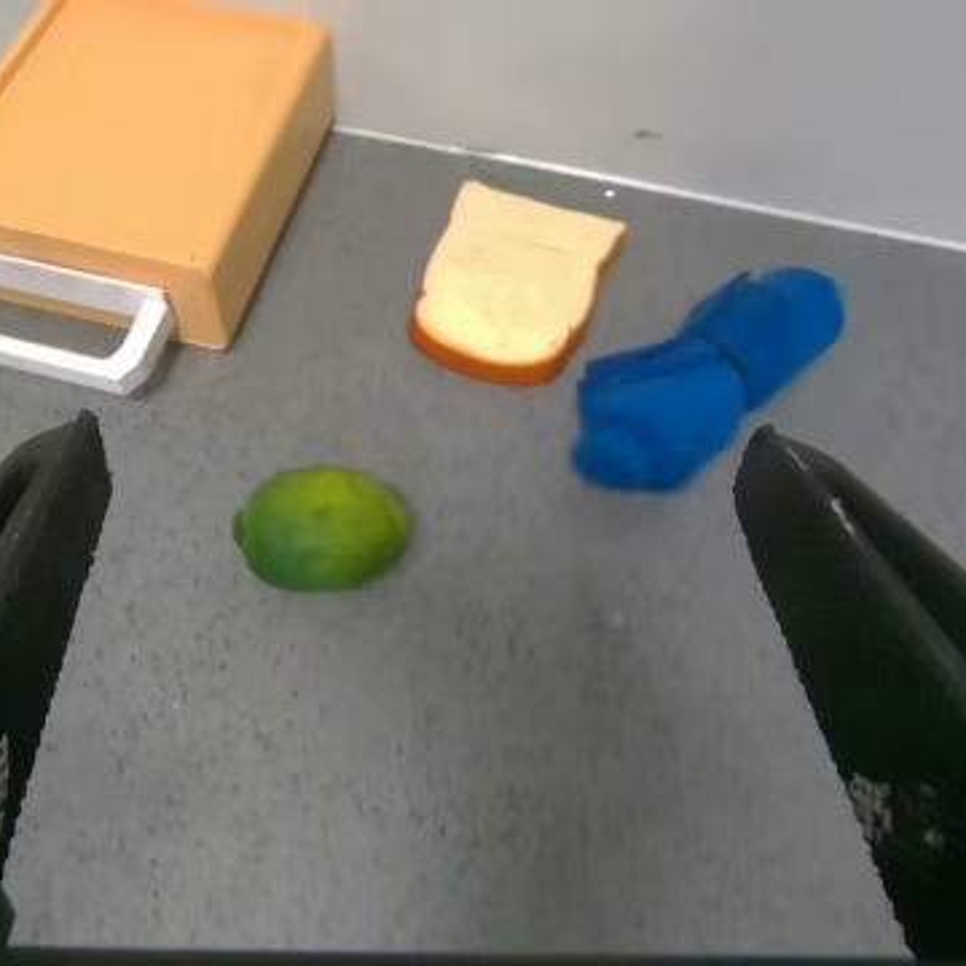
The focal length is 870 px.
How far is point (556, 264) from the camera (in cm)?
52.7
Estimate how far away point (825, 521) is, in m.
0.101
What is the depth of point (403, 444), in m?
0.497
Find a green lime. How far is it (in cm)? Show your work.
Location: (323, 521)
Edges: (234, 528), (409, 528)
Apparent span = 409 - 234 = 175 px
Actual span: about 8.6 cm
Depth = focal length * actual span / apparent span = 870 * 8.6 / 175 = 42.8 cm
